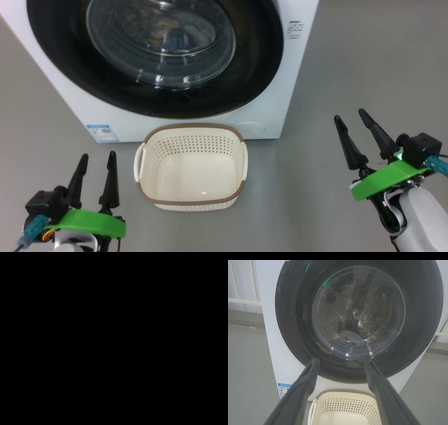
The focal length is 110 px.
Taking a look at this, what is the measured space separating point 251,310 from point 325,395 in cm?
113.6

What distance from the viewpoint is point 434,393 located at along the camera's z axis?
67.5 cm

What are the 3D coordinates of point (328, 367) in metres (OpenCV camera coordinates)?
(-0.032, 0.087, 0.390)

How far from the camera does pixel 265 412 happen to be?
1.615 ft

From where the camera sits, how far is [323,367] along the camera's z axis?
0.387m

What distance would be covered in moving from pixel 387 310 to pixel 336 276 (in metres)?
0.183

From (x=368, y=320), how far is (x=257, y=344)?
2.951 feet

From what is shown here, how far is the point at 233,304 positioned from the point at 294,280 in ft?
3.991

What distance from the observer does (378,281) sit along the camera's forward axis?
0.294 meters

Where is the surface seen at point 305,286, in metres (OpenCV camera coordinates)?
(-0.082, -0.140, 0.278)

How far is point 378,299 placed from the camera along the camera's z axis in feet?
1.078

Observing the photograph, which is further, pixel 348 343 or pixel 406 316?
pixel 348 343

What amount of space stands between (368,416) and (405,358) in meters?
0.331

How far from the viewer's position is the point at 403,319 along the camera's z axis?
1.061 ft

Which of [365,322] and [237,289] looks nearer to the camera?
[365,322]

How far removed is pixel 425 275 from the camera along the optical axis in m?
0.240

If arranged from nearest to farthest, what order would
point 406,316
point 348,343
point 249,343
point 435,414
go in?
point 406,316, point 348,343, point 435,414, point 249,343

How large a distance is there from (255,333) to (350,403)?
1.015 meters

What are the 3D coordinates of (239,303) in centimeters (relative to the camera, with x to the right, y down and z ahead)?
(-86.6, -34.7, 98.7)

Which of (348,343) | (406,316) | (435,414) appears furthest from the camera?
(435,414)

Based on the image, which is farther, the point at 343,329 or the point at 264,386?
the point at 264,386

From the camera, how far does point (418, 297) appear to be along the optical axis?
27.3 centimetres

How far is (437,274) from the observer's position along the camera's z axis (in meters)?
0.232
